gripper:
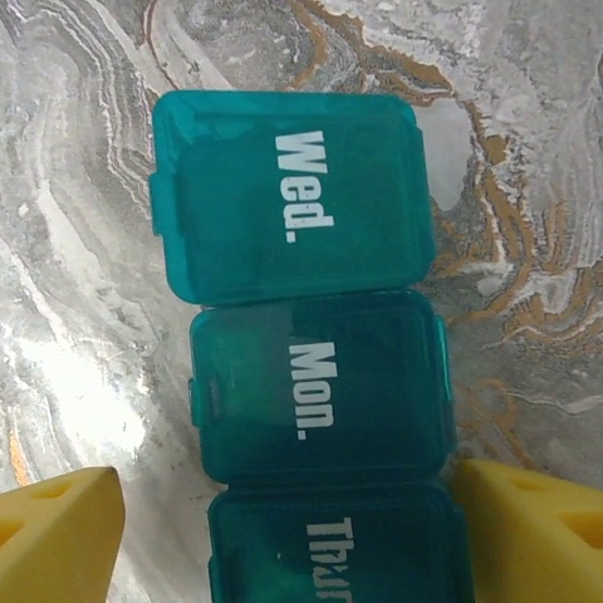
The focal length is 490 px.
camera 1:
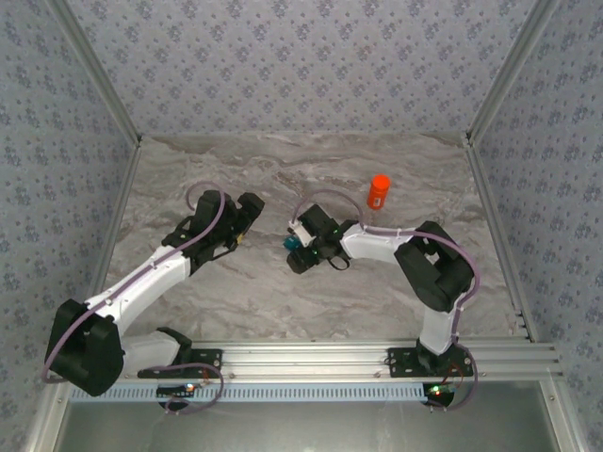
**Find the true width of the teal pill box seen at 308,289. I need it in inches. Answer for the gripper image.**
1.6 inches

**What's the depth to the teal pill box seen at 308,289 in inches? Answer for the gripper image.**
2.9 inches

